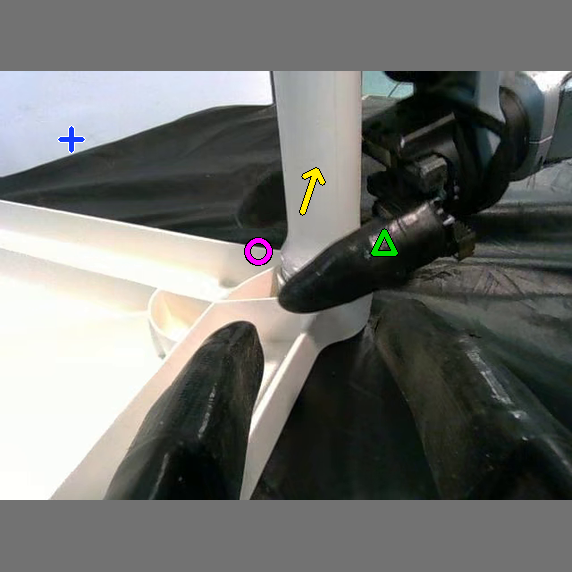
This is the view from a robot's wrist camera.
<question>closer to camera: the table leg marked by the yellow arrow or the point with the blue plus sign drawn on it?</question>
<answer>The table leg marked by the yellow arrow</answer>
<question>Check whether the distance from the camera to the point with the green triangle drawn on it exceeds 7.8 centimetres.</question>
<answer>Yes</answer>
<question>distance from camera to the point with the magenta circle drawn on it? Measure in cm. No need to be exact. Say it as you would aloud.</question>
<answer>Twenty-one centimetres</answer>
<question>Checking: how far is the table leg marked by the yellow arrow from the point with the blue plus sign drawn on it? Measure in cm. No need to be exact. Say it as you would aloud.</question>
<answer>Fifty centimetres</answer>
